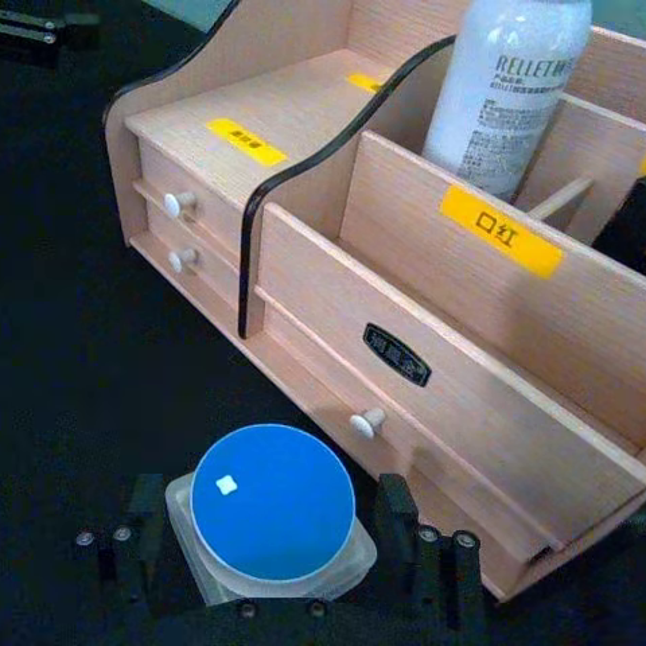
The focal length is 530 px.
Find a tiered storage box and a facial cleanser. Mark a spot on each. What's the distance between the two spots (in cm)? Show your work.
Tiered storage box: at (224, 150), depth: about 26.0 cm
Facial cleanser: at (505, 88), depth: about 19.3 cm
Gap in the image plane: about 10.6 cm
Depth gap = 26.0 - 19.3 = 6.7 cm
Total distance = sqrt(gap in the image plane^2 + depth gap^2) = sqrt(10.6^2 + 6.7^2) = 12.5 cm
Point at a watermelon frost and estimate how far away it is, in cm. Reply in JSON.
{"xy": [272, 505], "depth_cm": 17.0}
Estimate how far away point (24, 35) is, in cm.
27.6
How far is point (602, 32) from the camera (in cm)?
24.1
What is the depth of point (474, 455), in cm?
19.0
